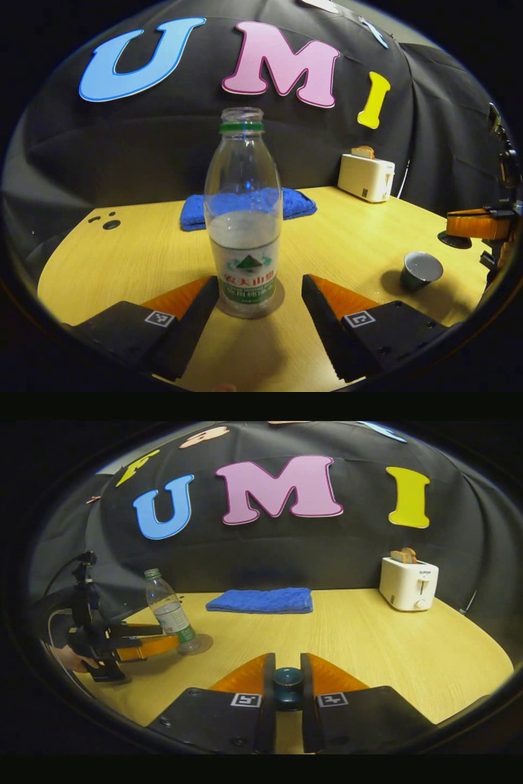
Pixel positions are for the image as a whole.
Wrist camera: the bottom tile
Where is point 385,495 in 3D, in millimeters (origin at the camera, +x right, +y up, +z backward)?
(370, 337, -370)

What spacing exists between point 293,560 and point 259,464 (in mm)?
391

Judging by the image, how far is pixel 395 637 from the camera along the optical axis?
0.286 m

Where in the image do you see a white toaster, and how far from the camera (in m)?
(409, 582), 0.335 m

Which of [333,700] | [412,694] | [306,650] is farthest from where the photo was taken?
[306,650]

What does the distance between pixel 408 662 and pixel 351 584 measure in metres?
0.421

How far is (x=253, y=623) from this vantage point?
46.0 centimetres

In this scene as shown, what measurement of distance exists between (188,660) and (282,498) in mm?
544

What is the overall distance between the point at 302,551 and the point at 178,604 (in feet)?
1.360

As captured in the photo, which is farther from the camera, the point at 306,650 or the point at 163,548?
the point at 163,548

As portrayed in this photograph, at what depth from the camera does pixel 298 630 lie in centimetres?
39.7

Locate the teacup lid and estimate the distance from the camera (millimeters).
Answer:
[288, 679], 96 millimeters

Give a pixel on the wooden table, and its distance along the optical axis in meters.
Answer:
[373, 642], 0.293 meters

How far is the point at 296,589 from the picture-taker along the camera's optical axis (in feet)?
1.989

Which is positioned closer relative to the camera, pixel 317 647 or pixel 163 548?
pixel 317 647

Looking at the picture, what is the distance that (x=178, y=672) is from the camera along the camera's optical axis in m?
0.279

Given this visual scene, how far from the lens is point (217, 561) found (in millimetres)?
630

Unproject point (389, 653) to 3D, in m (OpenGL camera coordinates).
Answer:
(0.239, -0.143, -0.244)

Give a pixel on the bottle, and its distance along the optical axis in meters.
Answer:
(168,610), 0.297 meters

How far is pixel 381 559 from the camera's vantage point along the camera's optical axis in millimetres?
499

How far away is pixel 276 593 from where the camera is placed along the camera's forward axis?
601 millimetres
